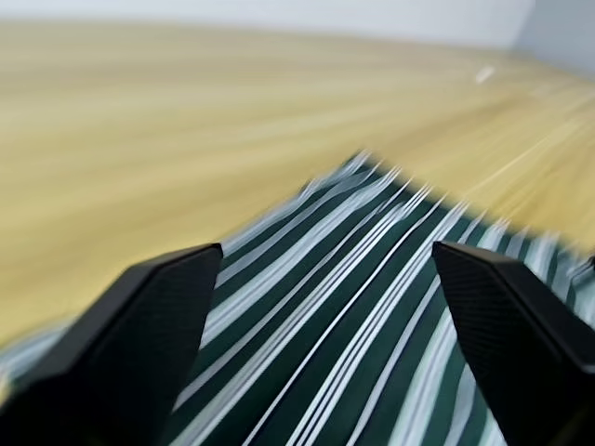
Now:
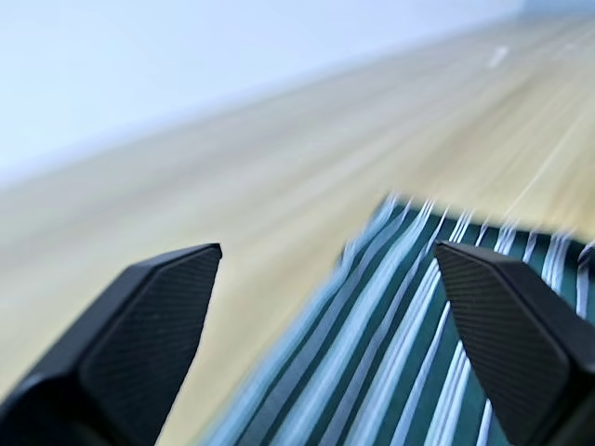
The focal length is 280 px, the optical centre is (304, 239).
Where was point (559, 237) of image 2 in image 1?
[502, 227]
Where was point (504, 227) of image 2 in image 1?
[461, 205]
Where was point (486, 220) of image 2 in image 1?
[448, 197]
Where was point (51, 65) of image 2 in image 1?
out of view
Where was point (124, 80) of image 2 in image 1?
out of view
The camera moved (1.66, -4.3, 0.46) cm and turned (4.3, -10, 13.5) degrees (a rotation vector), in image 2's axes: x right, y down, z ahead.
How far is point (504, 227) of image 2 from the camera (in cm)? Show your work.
Match in image 1: (461, 205)
Lens distortion: small
Corrected for the turn = (461, 205) rotated by (-4.3, 10, -13.5) degrees = (518, 178)
Shift in y = 178 - 227 = -49 px
Pixels from centre = 178 - 239 = -61 px
Depth = (focal length * move down - pixels from centre * move ahead) / shift = (280 * (-4.3) - (-61) * 0.46) / (-49) = (-1204 - (-28.06)) / (-49) = -1175.94 / (-49) = 24.0 cm
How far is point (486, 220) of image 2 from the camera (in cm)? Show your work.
Match in image 1: (448, 197)
Lens distortion: small
Corrected for the turn = (448, 197) rotated by (-4.3, 10, -13.5) degrees = (500, 173)
Shift in y = 173 - 220 = -47 px
Pixels from centre = 173 - 239 = -66 px
Depth = (focal length * move down - pixels from centre * move ahead) / shift = (280 * (-4.3) - (-66) * 0.46) / (-47) = (-1204 - (-30.36)) / (-47) = -1173.64 / (-47) = 25.0 cm
